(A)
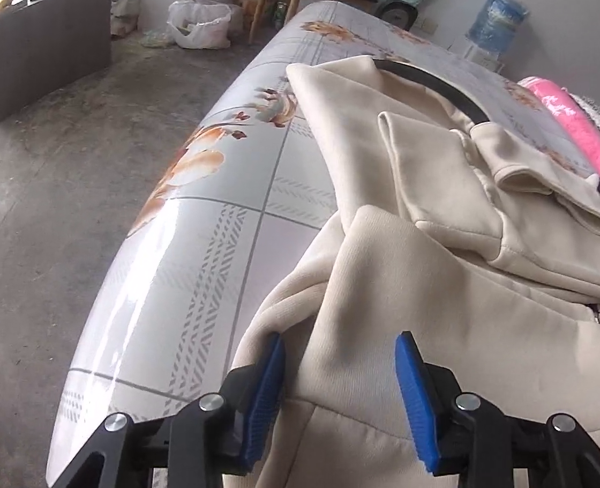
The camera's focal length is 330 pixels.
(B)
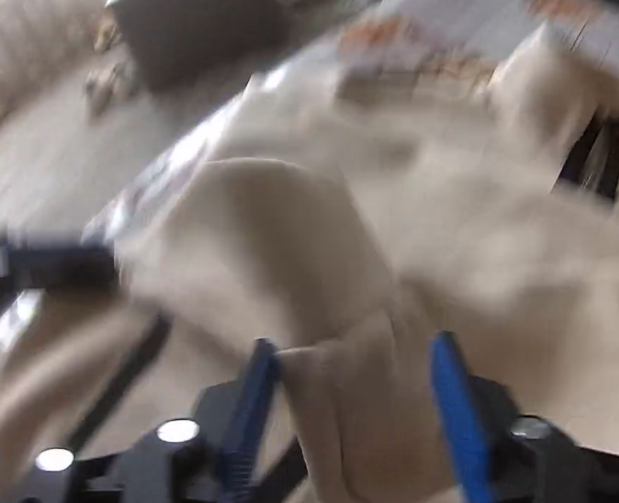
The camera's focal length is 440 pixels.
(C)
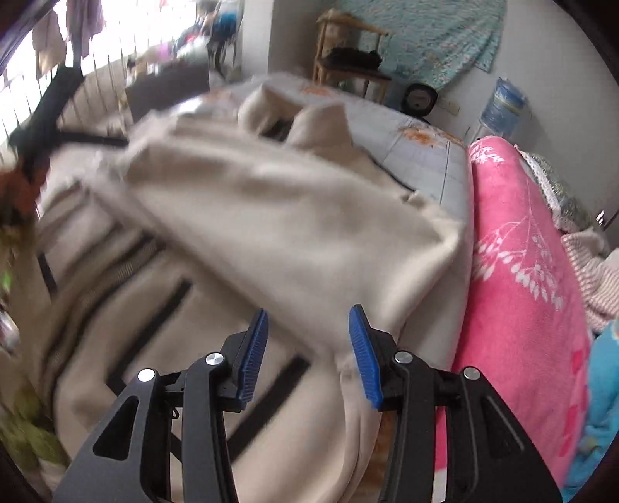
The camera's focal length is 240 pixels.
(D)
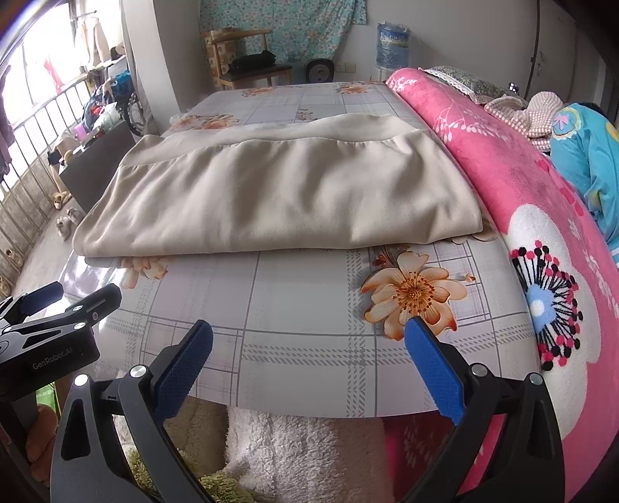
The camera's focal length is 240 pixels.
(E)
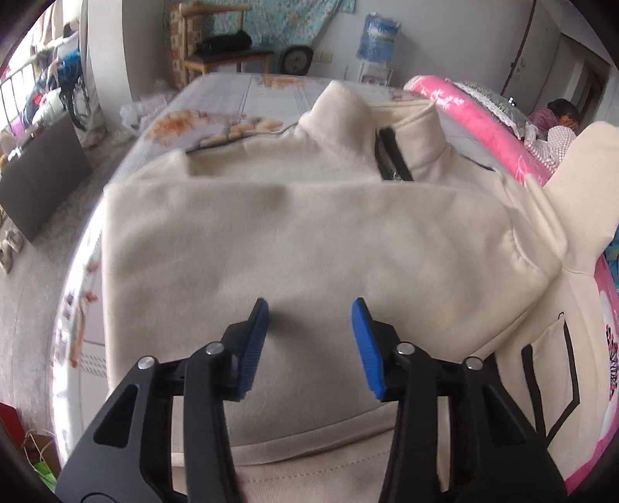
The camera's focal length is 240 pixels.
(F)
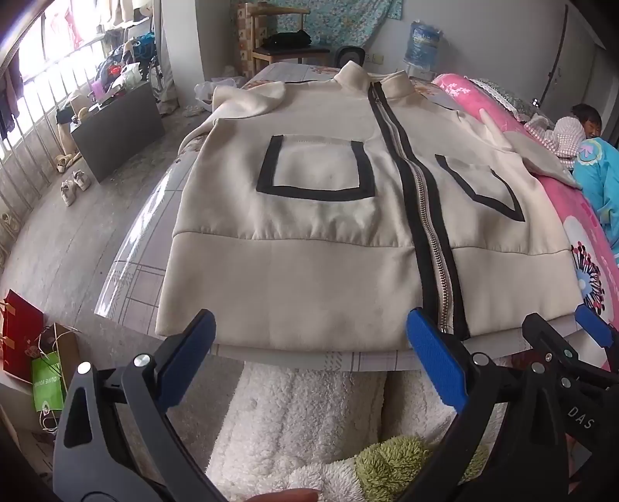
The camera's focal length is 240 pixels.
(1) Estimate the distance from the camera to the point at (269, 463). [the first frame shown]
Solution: 9.0cm.
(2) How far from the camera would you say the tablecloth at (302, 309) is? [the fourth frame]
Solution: 18.3cm.
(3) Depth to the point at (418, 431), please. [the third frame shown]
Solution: 4.4cm.
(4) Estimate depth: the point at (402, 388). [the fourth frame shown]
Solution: 14.0cm.
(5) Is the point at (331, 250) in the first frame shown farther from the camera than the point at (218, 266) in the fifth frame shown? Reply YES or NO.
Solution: YES.
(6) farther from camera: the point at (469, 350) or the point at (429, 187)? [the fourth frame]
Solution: The point at (429, 187).
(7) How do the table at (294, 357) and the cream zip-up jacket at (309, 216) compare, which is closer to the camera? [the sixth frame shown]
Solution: The table.
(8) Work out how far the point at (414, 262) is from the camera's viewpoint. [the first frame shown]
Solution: 13.4cm.
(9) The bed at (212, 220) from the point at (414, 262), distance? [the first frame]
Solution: 9.9cm.
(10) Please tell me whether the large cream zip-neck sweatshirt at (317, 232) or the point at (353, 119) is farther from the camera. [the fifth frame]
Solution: The point at (353, 119).
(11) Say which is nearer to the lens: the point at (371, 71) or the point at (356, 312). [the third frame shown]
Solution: The point at (356, 312).
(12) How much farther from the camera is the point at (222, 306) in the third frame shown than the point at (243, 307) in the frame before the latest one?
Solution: 5.4cm.
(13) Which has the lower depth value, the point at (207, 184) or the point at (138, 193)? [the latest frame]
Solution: The point at (207, 184).
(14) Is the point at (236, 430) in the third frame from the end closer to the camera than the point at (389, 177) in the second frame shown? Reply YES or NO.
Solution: YES.
